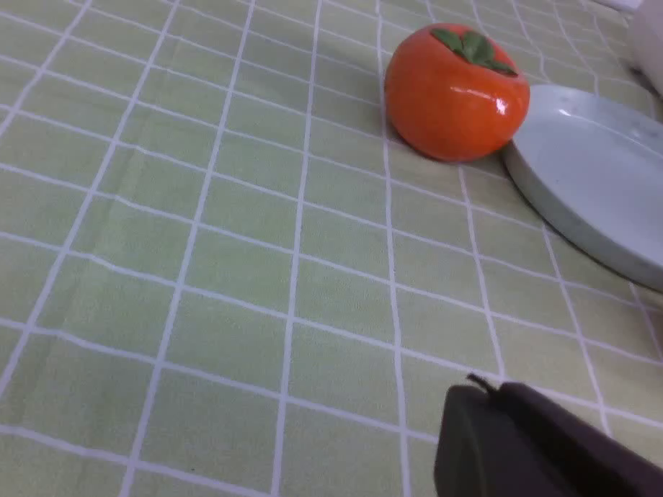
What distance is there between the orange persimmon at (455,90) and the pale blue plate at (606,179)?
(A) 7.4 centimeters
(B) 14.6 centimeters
B
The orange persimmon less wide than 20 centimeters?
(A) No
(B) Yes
B
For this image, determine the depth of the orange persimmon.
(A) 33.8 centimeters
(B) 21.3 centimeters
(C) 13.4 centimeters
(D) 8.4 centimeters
A
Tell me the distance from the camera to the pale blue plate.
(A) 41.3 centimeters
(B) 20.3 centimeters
A
